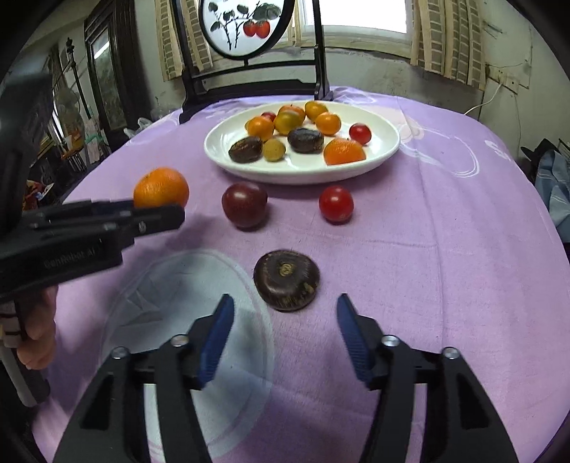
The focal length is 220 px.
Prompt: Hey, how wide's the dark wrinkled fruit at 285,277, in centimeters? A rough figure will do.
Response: 4 cm

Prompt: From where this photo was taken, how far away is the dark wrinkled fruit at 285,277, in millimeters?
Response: 134 mm

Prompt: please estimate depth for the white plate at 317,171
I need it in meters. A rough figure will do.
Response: 0.18 m

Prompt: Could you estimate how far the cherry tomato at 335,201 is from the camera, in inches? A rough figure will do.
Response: 7 in

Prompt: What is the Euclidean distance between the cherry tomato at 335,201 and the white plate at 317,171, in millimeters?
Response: 30 mm

